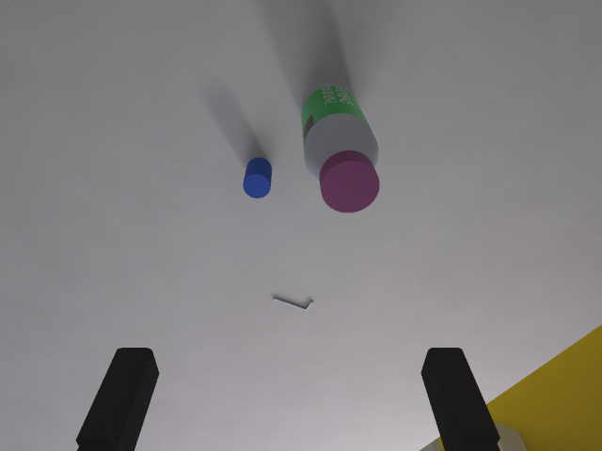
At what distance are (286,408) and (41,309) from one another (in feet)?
1.063

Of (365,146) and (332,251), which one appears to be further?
(332,251)

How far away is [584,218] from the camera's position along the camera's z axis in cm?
36.8

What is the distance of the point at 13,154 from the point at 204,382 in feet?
1.091

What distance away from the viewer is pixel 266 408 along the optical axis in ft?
1.733

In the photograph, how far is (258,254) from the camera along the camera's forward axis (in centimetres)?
38.2

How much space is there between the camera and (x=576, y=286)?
1.366 ft

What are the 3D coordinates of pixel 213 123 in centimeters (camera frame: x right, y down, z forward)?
(-7.0, -8.1, 30.8)

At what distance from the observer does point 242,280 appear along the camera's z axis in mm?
400

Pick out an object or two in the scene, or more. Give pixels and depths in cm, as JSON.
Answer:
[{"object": "cap", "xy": [258, 178], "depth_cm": 30.1}, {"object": "bottle", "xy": [340, 147], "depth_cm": 20.5}, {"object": "hex key", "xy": [293, 304], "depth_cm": 41.7}]

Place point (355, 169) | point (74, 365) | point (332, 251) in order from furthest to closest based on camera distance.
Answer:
point (74, 365), point (332, 251), point (355, 169)

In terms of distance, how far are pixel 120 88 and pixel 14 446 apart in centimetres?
58.1

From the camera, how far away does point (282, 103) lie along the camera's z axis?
0.301 meters

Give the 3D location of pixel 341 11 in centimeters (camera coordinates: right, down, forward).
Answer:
(2.8, -14.8, 26.7)

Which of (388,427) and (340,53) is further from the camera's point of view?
(388,427)

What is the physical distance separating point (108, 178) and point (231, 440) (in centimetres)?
43.5

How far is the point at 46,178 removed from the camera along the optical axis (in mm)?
331

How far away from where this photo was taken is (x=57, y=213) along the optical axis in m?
0.351
